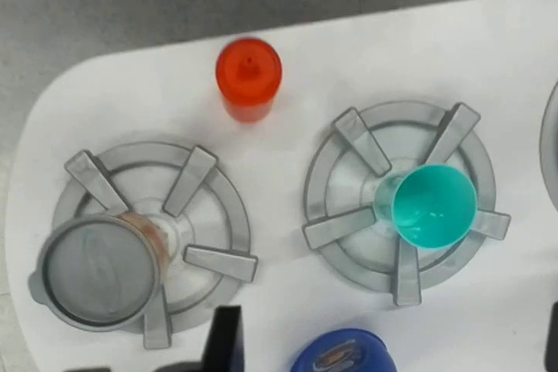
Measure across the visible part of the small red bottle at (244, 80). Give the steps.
True span: about 3.7 cm
Endpoints: (216, 80), (281, 80)
Apparent span = 281 - 216 = 65 px
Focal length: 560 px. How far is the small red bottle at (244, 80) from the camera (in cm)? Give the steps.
Depth = focal length * true span / apparent span = 560 * 3.7 / 65 = 31.9 cm
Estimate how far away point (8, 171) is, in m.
0.85
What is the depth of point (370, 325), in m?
0.41
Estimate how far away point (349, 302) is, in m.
0.40
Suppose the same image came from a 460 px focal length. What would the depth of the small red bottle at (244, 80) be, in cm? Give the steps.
Depth = focal length * true span / apparent span = 460 * 3.7 / 65 = 26.2 cm
